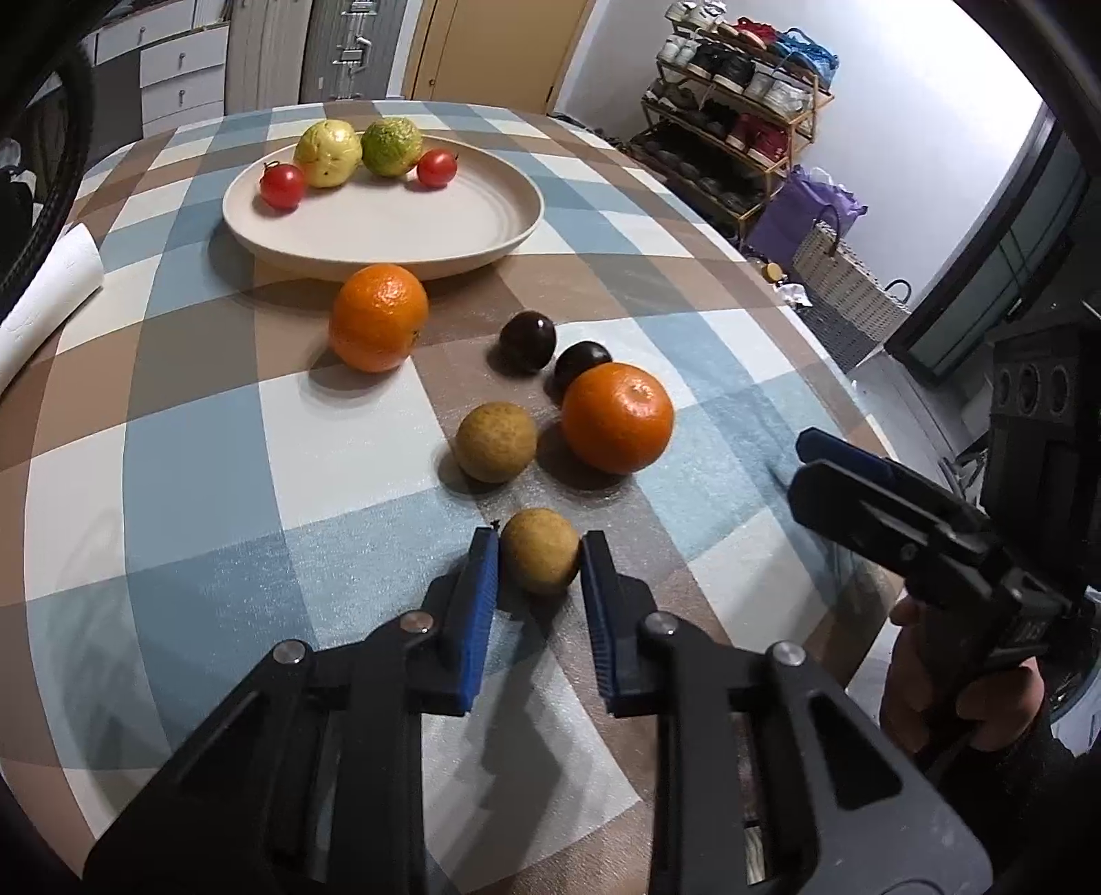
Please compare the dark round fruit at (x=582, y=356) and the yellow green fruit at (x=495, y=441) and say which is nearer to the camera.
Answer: yellow green fruit
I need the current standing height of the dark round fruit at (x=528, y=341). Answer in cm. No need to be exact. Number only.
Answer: 2
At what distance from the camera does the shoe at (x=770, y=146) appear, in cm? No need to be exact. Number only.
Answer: 105
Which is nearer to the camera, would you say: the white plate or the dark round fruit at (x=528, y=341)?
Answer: dark round fruit
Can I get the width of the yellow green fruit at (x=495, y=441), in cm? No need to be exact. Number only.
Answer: 3
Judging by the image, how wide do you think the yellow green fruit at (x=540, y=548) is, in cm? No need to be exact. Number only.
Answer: 2
